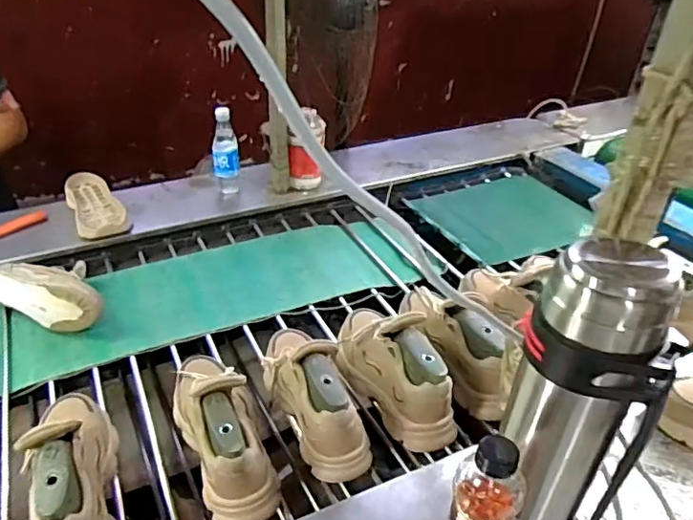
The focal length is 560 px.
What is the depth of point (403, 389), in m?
0.840
